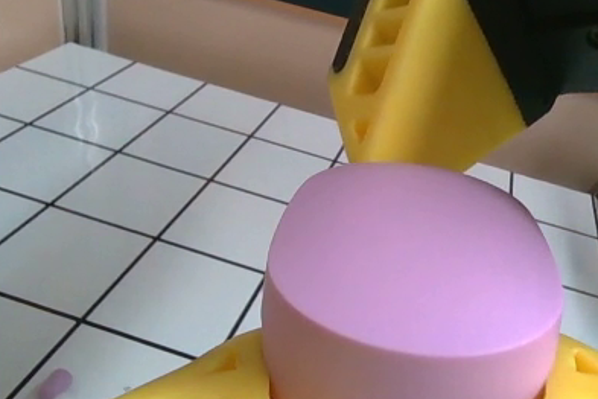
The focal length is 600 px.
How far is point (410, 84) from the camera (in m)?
0.135
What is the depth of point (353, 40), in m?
0.151
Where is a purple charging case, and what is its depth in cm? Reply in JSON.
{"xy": [414, 319], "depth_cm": 6.6}
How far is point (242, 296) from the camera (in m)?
0.472
